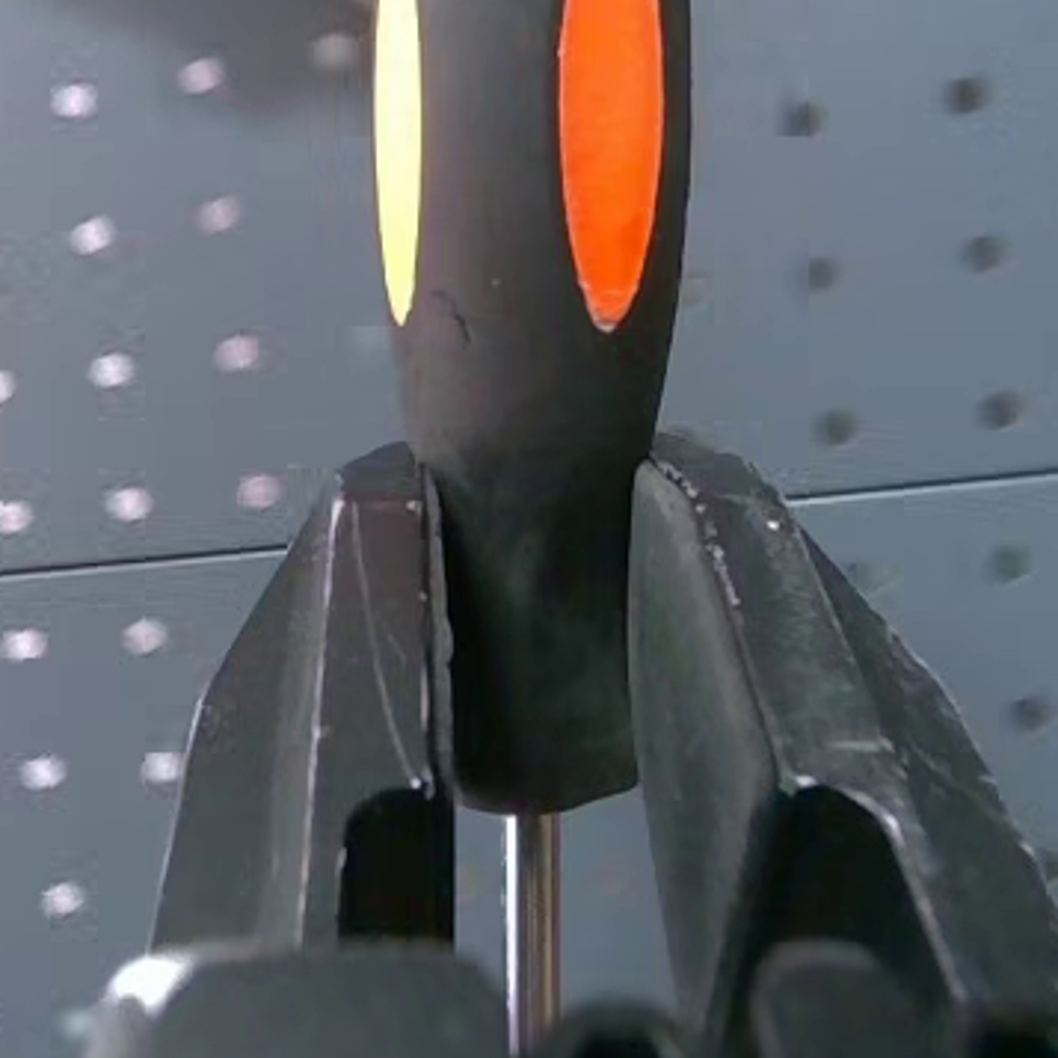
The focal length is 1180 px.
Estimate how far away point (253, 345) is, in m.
0.20
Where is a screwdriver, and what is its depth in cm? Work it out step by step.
Pixel: (529, 229)
Endpoints: (401, 376), (665, 376)
Apparent size = 665 - 401 = 264 px
True size ≈ 2.0 cm
Distance from the camera = focal length × true size / apparent size = 1180 × 2.0 / 264 = 8.9 cm
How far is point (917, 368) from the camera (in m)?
0.19
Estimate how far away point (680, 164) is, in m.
0.09
